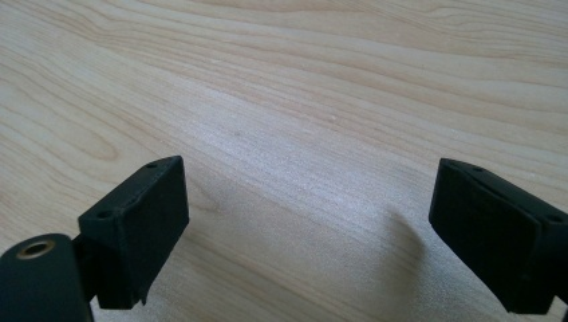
the spot at x=73, y=48 z-depth = 14.7 cm
depth order the spot at x=426, y=239 vs the spot at x=387, y=120 - farther = the spot at x=387, y=120
range to the spot at x=225, y=140 = 12.4 cm
the spot at x=135, y=271 z-depth = 6.5 cm
Distance (the spot at x=426, y=239, the spot at x=259, y=105) = 8.8 cm
point-to-point distance the spot at x=541, y=74–the spot at x=387, y=120 = 9.1 cm
the spot at x=541, y=74 distance to camera = 14.8 cm
